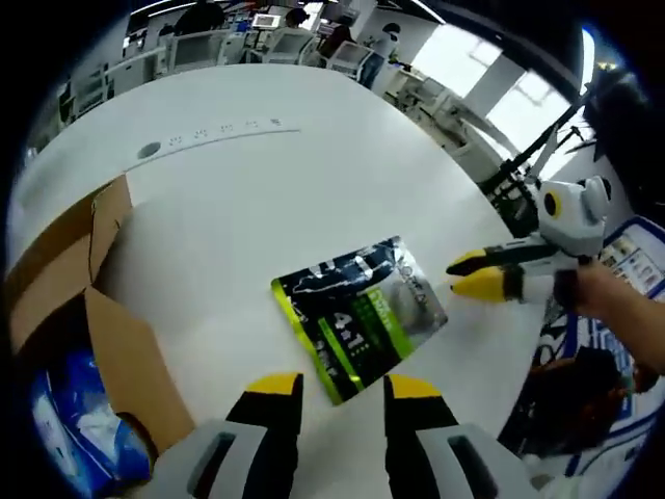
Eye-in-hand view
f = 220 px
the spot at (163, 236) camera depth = 15.9 centimeters
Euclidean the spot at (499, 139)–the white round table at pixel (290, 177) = 448.8 centimeters
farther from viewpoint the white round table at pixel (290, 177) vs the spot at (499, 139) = the spot at (499, 139)
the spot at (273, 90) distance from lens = 36.5 centimeters
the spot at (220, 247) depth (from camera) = 17.9 centimeters
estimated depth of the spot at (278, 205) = 22.3 centimeters
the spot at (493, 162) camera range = 135.3 centimeters
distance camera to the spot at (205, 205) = 18.9 centimeters
